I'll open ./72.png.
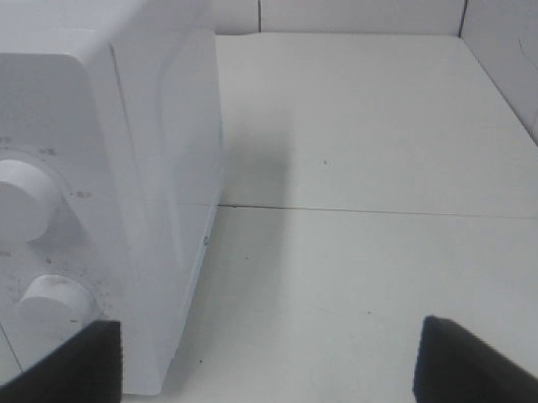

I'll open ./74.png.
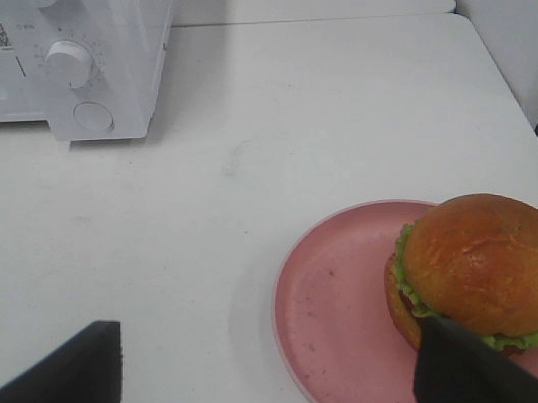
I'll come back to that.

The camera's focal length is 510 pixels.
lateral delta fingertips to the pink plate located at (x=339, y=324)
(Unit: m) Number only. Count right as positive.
0.057
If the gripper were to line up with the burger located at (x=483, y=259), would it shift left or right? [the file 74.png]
right
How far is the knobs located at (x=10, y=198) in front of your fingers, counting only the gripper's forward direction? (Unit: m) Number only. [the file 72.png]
0.123
